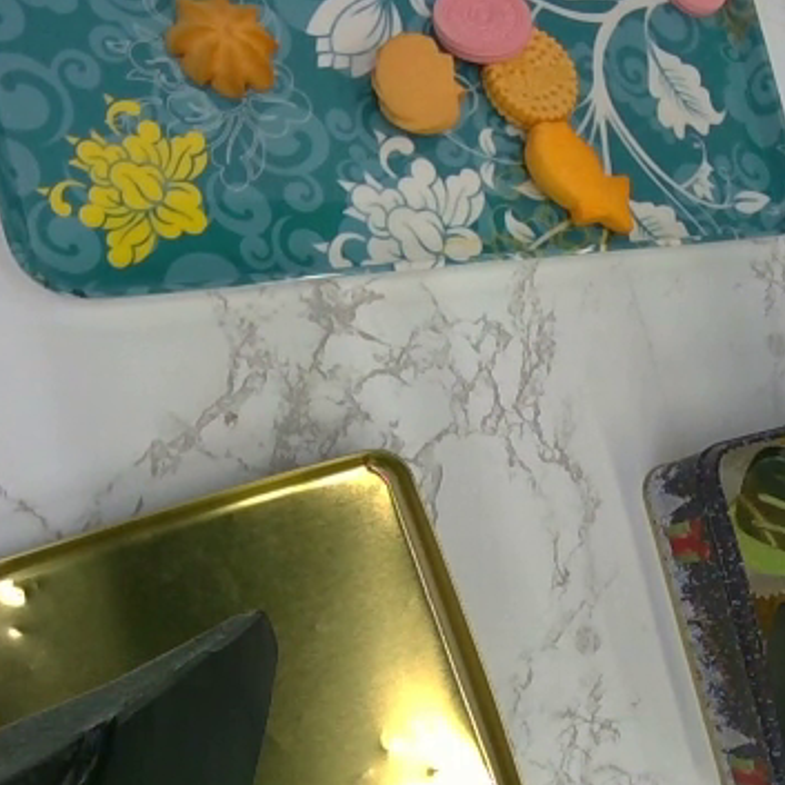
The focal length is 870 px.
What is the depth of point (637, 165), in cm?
43.3
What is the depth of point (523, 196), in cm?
40.2
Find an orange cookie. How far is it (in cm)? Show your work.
Location: (530, 87)
Edges: (516, 59), (558, 118)
Apparent span = sqrt((558 - 516)^2 + (118 - 59)^2) = 72 px
Physical span: about 3.3 cm
Depth = focal length * physical span / apparent span = 870 * 3.3 / 72 = 39.9 cm
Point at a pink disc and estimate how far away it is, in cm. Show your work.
Location: (481, 21)
Edges: (434, 25), (532, 25)
Apparent span = 532 - 434 = 98 px
Physical span: about 4.5 cm
Depth = focal length * physical span / apparent span = 870 * 4.5 / 98 = 39.9 cm
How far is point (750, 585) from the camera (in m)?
0.393
